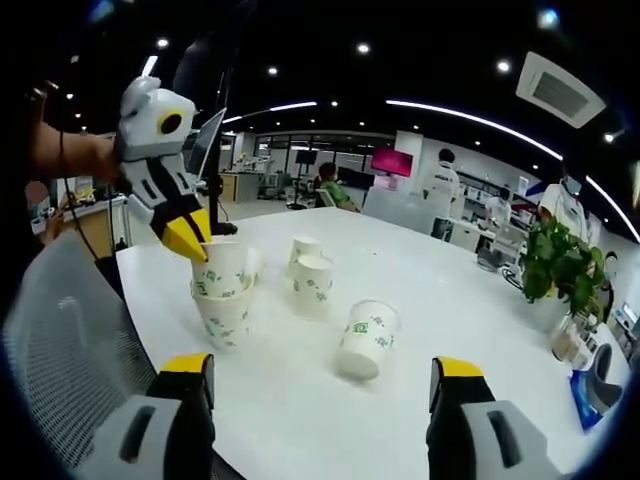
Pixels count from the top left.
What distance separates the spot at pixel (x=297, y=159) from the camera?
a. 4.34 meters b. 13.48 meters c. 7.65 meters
a
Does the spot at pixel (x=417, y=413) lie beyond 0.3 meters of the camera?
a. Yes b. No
b
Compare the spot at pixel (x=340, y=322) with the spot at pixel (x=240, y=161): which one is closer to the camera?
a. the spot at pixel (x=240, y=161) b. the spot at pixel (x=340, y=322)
b
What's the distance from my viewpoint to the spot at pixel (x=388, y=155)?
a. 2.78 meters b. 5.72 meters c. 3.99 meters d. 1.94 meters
a
